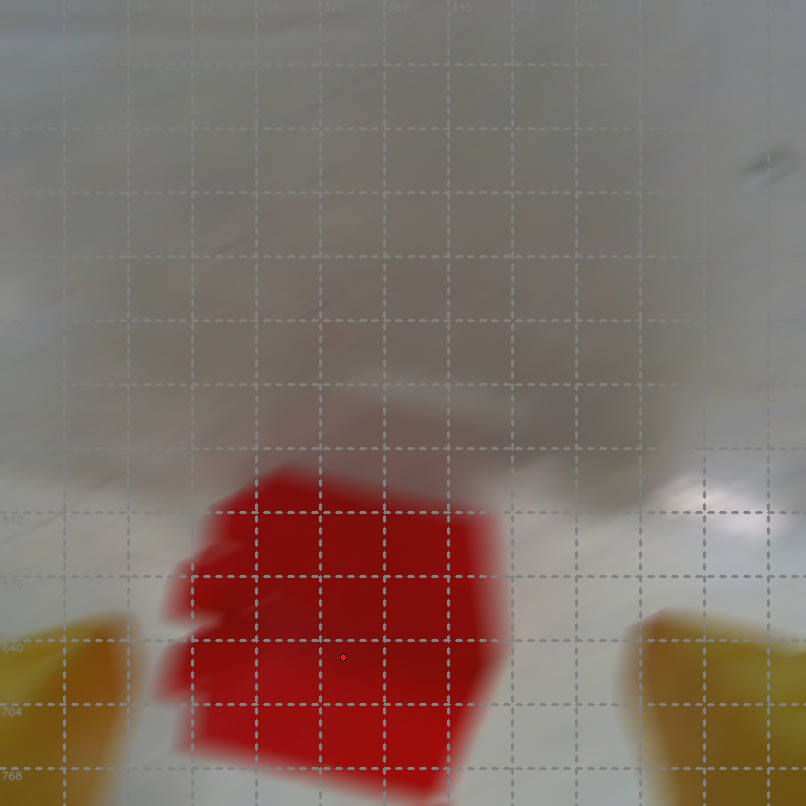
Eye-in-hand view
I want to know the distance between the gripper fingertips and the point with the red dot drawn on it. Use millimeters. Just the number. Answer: 7
